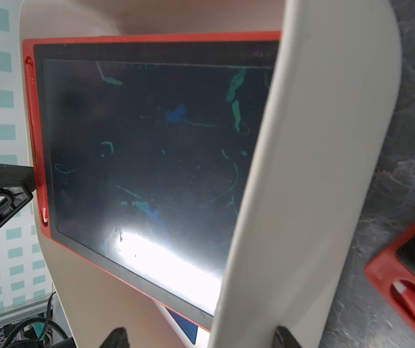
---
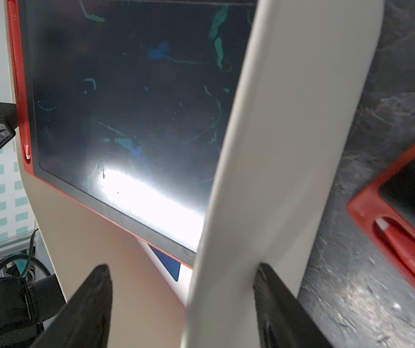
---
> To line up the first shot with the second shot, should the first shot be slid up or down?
up
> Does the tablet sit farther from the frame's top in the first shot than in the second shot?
yes
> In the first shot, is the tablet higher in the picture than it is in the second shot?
no
